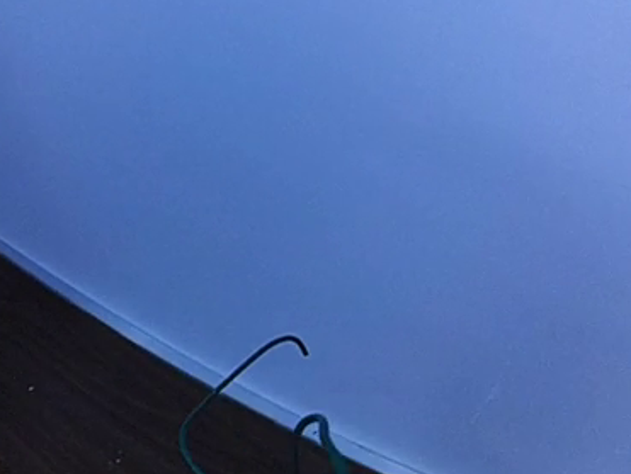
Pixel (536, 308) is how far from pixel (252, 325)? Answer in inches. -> 11.8 inches
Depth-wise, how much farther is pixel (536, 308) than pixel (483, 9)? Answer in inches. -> 3.3 inches
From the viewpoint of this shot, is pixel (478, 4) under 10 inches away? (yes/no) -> No
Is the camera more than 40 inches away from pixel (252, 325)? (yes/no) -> No
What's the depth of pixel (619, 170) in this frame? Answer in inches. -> 14.6 inches
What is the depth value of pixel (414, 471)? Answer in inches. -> 23.5 inches
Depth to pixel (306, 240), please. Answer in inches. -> 20.9 inches
